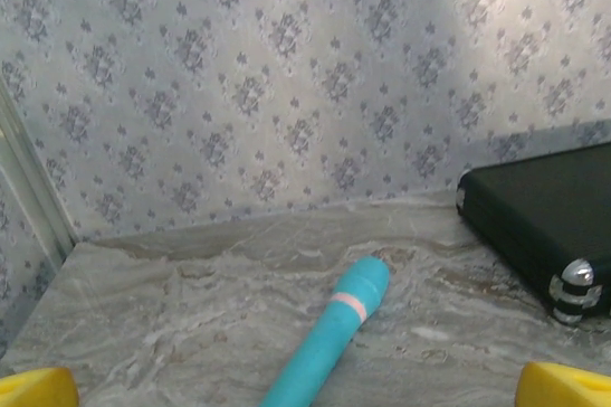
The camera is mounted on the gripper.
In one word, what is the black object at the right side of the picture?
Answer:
Case
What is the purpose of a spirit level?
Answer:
A spirit level is used to check whether a surface is perfectly horizontal or vertical.
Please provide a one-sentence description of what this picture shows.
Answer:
A turquoise rod-shaped object with a pale pink band lies on a grey marble-patterned surface near a black case with metal corners, in front of a floral-patterned backdrop, with two yellow gripper tips at the lower edges.
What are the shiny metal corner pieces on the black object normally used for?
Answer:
Protecting the corners
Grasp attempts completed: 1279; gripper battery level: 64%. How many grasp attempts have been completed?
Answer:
A total of 1279 grasp attempts have been completed.
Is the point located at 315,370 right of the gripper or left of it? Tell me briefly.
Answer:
Hmm, right.
